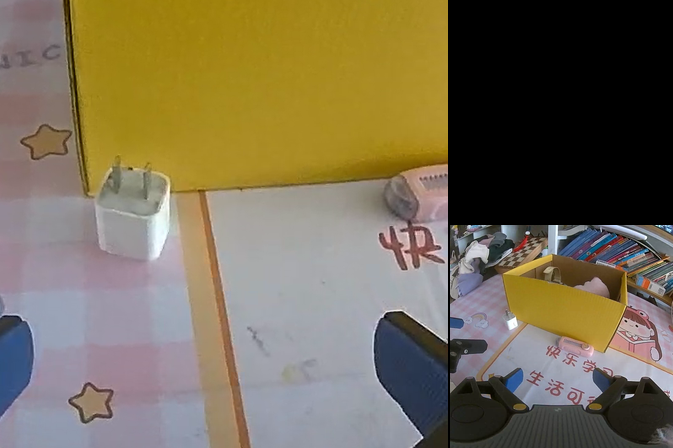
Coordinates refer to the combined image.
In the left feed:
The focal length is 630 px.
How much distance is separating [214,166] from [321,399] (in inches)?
4.37

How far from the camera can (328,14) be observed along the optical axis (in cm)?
22.3

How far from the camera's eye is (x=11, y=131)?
0.306m

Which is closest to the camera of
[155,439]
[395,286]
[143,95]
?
[155,439]

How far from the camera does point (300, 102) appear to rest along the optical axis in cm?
25.5

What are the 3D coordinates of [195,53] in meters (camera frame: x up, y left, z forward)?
(0.063, 0.011, 0.228)

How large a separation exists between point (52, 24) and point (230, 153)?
0.580ft

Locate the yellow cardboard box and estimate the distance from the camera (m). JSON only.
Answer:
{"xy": [314, 71], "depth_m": 0.243}

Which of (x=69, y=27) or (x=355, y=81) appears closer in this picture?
(x=69, y=27)

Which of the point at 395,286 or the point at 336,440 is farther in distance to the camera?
the point at 395,286

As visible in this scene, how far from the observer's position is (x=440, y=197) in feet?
0.913

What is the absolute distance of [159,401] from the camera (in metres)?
0.220

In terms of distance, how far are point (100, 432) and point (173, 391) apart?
3.1 cm

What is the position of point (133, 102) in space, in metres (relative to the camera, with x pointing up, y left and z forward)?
(0.047, 0.036, 0.242)

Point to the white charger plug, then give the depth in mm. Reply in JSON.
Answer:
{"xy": [133, 214], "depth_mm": 241}

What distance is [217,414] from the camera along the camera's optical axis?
218 millimetres

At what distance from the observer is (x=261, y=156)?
276mm

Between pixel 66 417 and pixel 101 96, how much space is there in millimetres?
121

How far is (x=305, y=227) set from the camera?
27.9cm
